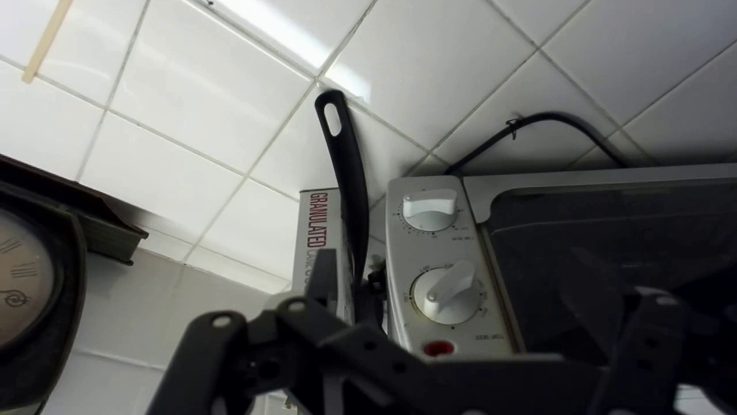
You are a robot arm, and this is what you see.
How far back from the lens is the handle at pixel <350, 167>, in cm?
The depth is 32.7 cm.
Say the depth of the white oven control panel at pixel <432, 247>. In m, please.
Its depth is about 0.288 m.
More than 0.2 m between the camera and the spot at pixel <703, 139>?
yes
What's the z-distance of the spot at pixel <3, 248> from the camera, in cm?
29.1 cm or so.
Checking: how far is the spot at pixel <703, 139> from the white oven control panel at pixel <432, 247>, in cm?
25.2 cm or so.
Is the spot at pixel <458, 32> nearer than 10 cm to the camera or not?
no
